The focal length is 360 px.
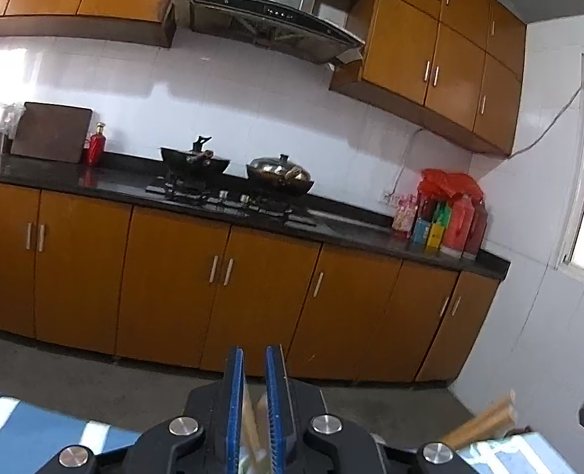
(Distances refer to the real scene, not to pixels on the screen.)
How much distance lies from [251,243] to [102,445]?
1063 millimetres

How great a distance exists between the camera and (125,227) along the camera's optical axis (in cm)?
121.0

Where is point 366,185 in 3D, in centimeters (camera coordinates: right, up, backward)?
(43.7, 30.4, -204.5)

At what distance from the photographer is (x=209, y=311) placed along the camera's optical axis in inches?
54.63

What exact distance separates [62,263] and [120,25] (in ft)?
3.505

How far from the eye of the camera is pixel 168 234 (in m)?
1.266

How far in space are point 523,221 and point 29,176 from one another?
2.414 meters

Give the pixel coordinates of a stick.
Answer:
[252, 426]

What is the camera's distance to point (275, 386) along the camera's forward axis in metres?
0.093

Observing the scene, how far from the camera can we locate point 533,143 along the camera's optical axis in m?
1.697

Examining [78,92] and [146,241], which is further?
[78,92]

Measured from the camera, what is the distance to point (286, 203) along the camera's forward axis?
1.641 meters

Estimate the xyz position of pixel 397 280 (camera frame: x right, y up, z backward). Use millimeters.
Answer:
(486, -190, -1586)

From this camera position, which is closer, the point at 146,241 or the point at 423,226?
the point at 146,241

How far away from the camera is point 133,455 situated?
57mm

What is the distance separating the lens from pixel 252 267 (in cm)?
138.6

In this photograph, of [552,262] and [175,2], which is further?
[552,262]

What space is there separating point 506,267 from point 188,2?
206.6 cm
